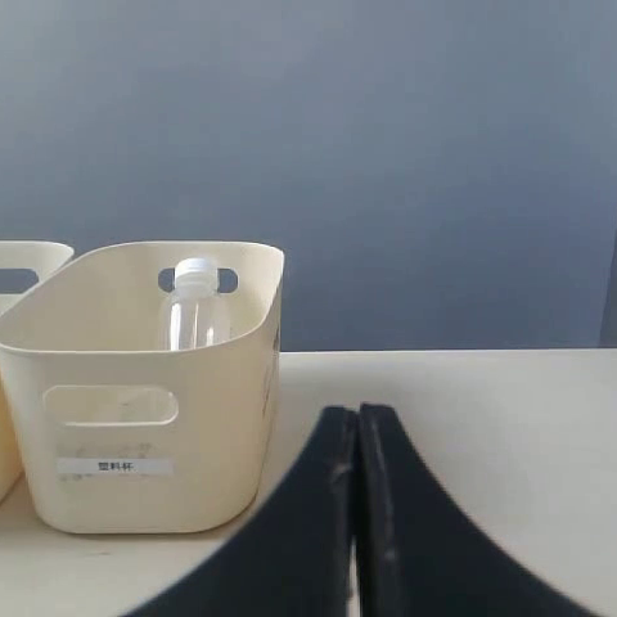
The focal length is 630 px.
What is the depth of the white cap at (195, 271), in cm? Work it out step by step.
Physical span ≈ 4.0 cm
Endpoints: (174, 270), (218, 274)
Span in the image = sqrt((218 - 174)^2 + (274 - 270)^2) = 44 px
Distance from the camera = focal length * physical span / span in the image = 630 * 4.0 / 44 = 57.3 cm
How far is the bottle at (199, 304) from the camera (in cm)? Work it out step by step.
Physical span ≈ 5.9 cm
Endpoints: (163, 304), (225, 304)
Span in the image = 225 - 163 = 62 px
Distance from the camera = focal length * physical span / span in the image = 630 * 5.9 / 62 = 60.0 cm
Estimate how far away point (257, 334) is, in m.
0.416
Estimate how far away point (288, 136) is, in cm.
90.1
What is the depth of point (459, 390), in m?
0.638
